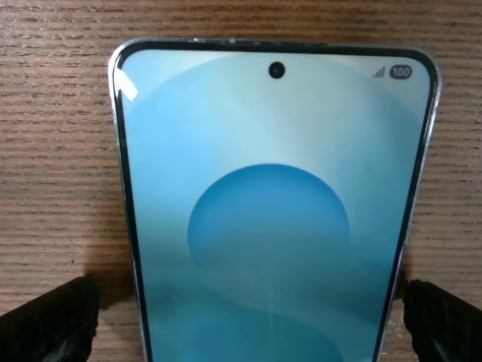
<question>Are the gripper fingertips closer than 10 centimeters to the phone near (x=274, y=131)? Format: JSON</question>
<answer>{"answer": true}</answer>
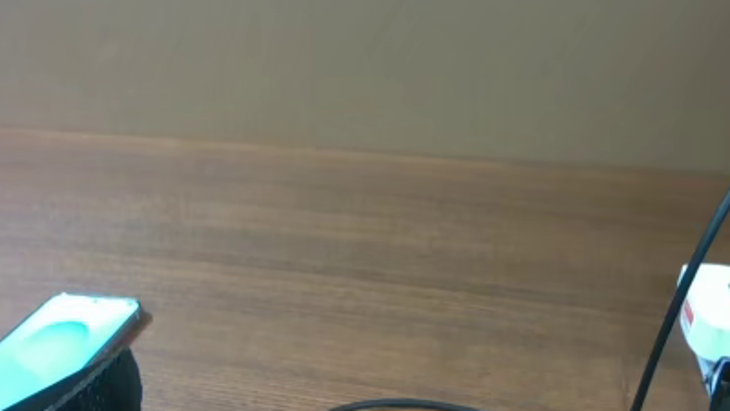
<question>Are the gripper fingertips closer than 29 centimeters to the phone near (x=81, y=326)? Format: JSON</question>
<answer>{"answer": false}</answer>
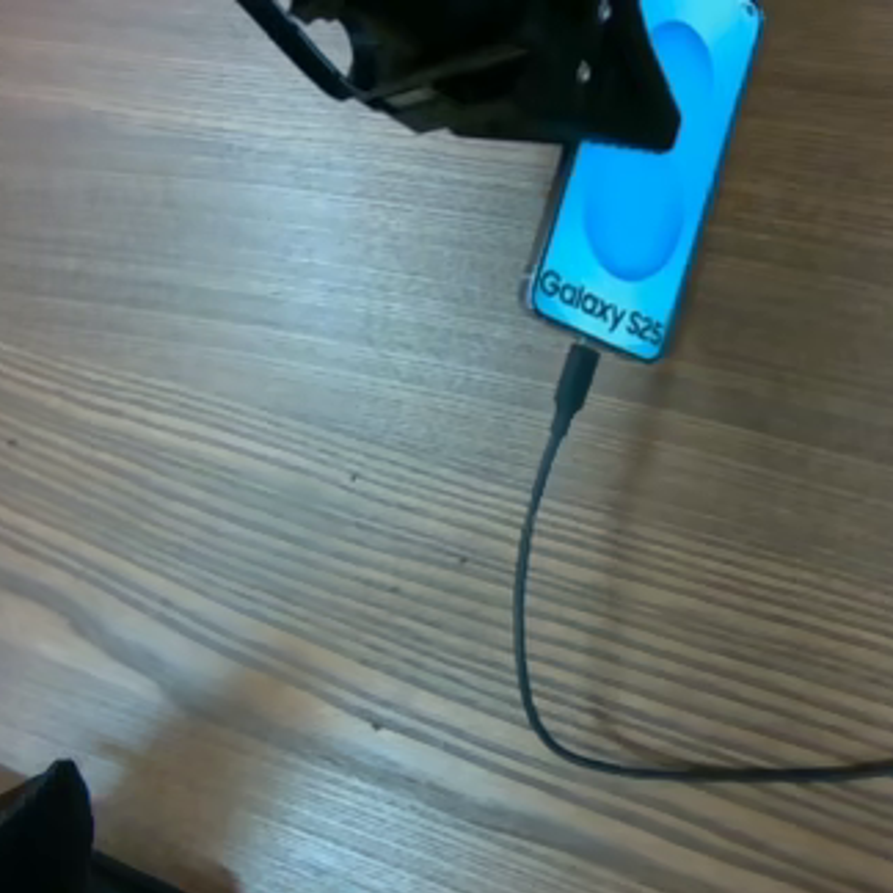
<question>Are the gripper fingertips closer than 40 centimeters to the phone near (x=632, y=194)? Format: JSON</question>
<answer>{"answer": true}</answer>
